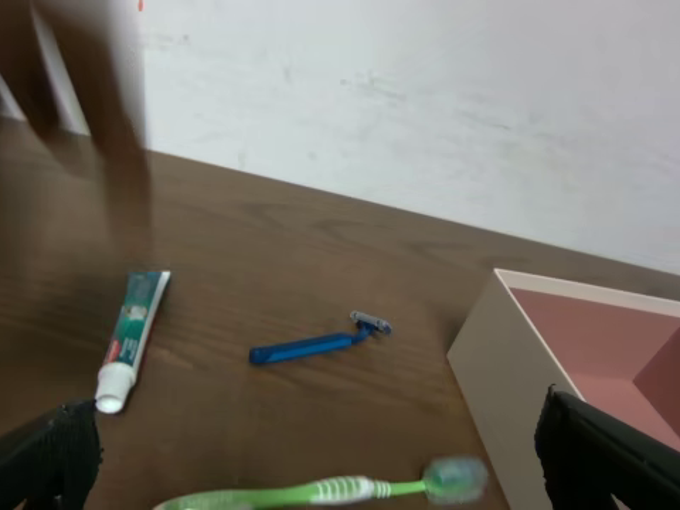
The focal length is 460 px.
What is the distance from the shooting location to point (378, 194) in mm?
632

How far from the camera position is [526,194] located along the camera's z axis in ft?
2.105

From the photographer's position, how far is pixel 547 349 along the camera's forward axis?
0.902ft

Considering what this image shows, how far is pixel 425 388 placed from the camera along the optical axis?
0.357m

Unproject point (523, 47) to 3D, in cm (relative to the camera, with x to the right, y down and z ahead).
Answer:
(20.9, -23.7, 53.8)

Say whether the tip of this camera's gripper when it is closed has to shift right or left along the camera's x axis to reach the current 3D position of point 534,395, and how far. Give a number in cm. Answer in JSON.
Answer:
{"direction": "right", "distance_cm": 12.1}

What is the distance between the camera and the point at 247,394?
0.302m

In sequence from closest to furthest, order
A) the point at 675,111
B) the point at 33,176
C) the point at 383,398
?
the point at 383,398 → the point at 33,176 → the point at 675,111

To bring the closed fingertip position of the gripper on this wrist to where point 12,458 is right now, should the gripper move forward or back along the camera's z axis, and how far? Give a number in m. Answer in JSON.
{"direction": "back", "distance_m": 0.028}

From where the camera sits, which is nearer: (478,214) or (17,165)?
(17,165)

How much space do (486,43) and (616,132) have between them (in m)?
0.211

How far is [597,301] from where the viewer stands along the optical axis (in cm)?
37.4

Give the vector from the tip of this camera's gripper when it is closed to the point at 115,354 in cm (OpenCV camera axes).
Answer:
(-13.0, 2.7, 17.6)

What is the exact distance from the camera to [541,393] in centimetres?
27.2

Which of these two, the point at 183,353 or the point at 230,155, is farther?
the point at 230,155

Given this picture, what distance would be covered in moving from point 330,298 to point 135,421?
0.664ft

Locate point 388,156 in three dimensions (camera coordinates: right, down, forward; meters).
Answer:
(0.062, -0.128, 0.603)

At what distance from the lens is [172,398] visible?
28.3 centimetres

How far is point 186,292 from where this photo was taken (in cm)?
37.1

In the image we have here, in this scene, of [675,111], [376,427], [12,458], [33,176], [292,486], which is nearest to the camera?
[12,458]

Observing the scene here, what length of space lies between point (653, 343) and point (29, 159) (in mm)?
634

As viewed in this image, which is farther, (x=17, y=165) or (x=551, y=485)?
(x=17, y=165)

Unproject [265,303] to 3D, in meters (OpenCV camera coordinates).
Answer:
(-0.064, 0.042, 0.388)

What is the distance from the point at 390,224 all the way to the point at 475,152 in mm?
145

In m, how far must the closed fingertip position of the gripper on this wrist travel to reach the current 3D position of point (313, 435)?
0.212

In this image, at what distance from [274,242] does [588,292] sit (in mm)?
286

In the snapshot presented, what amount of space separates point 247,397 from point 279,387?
25 millimetres
